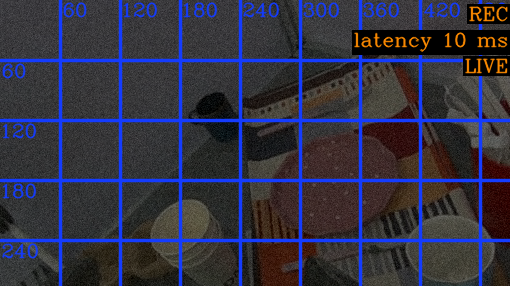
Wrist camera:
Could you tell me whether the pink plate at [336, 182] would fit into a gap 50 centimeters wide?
yes
